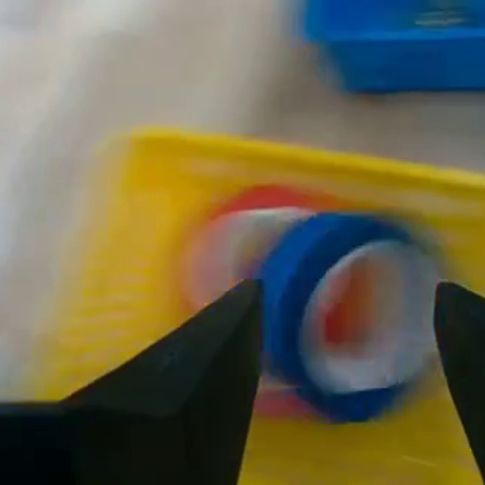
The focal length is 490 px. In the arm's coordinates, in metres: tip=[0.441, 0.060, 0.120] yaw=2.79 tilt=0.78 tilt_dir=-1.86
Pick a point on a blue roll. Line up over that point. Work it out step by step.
Blue roll: at (338, 311)
Spot straight below the gripper: (348, 339)
Error right in the picture ≈ -0.003 m
Error up in the picture ≈ 0.008 m
Picture right, in the arm's axes = (cos(yaw), sin(yaw)) = (cos(2.79), sin(2.79)) = (-0.939, 0.344)
Picture up, in the arm's axes = (-sin(yaw), cos(yaw)) = (-0.344, -0.939)
Move = error right * picture right + error up * picture up = -0.003 * (-0.939, 0.344) + 0.008 * (-0.344, -0.939) = (0.000, -0.009) m
New position = tip + move = (0.441, 0.060) + (0.000, -0.009) = (0.441, 0.051) m
Distance to move = sqrt(0.000^2 + (-0.009)^2) = 0.009 m
Lined up before the move (within 0.02 m)? 0.009 < 0.02, so yes
